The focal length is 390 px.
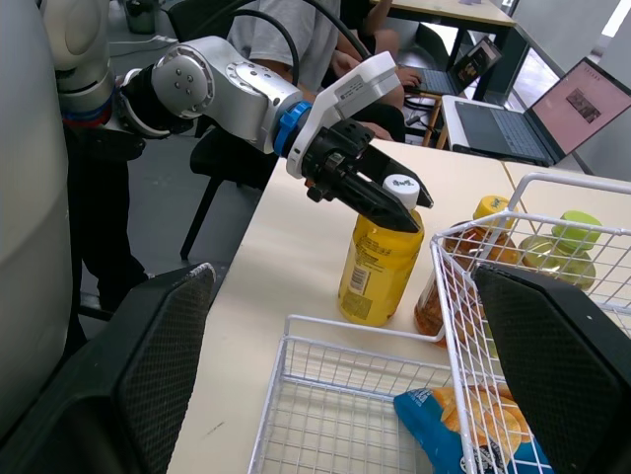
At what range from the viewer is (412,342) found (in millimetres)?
386

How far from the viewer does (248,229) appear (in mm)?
487

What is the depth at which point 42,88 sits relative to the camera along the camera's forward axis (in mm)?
252

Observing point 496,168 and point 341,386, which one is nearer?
point 341,386

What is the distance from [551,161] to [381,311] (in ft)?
2.583

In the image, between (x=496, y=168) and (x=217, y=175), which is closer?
(x=496, y=168)

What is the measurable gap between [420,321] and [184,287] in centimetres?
34.5

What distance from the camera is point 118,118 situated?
14.56 inches

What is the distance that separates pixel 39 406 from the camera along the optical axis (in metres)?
0.055

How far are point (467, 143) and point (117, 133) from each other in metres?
0.826

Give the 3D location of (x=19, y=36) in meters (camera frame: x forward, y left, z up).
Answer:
(0.229, 0.178, 0.122)

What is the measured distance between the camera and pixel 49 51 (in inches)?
10.24

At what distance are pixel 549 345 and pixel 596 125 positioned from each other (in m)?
1.064

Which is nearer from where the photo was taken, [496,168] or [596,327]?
[596,327]

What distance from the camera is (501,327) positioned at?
0.299 feet

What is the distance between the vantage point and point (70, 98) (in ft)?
1.064

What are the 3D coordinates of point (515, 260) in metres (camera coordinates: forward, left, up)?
(0.324, -0.168, -0.018)

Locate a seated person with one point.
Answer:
[264,41]
